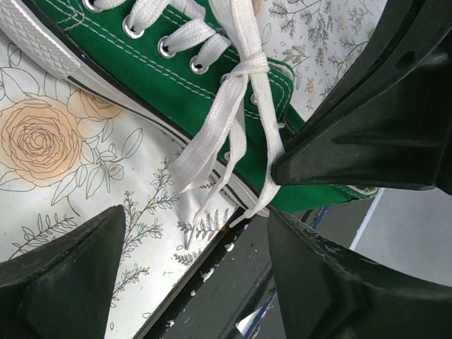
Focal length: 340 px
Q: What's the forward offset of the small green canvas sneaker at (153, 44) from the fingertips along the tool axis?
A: Roughly 0.060 m.
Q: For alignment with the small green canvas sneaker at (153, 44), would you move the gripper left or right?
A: Left.
